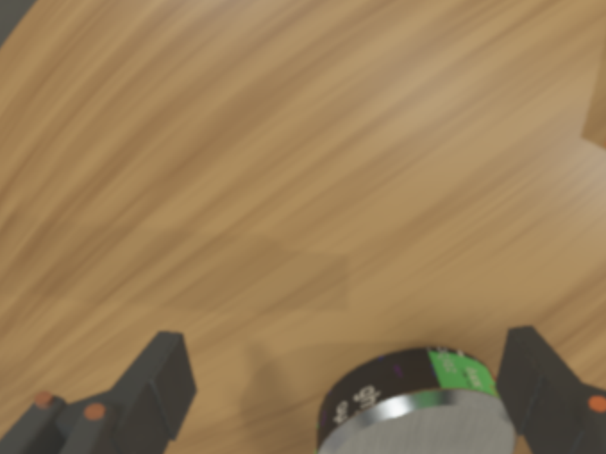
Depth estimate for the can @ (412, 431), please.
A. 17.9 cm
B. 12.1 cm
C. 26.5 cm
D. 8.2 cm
B. 12.1 cm

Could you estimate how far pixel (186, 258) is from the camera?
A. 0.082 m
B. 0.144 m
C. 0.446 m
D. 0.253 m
B. 0.144 m

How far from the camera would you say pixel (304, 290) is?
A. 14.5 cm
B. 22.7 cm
A. 14.5 cm

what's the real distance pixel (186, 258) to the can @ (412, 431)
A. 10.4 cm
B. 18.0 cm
A. 10.4 cm

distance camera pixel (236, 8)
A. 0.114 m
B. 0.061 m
A. 0.114 m

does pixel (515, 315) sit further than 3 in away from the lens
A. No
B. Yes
B. Yes

